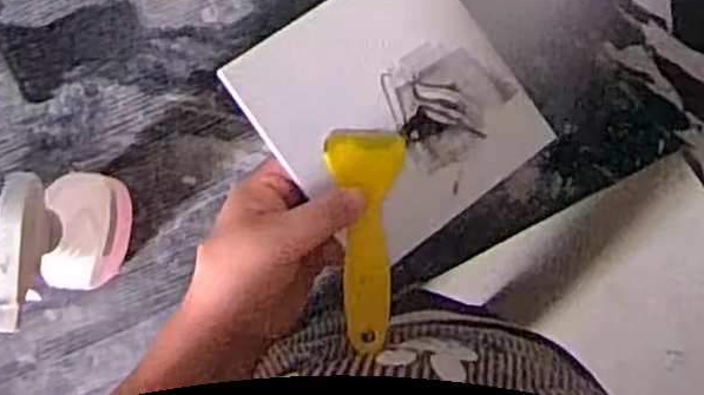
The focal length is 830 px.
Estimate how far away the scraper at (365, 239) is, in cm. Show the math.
Edge pixels: (378, 130), (356, 350)
Real size ≈ 12.8 cm
Size in the image = √((378 - 356)² + (350 - 130)²) = 221 px
Depth = focal length · real size / size in the image = 830 · 12.8 / 221 = 48.1 cm
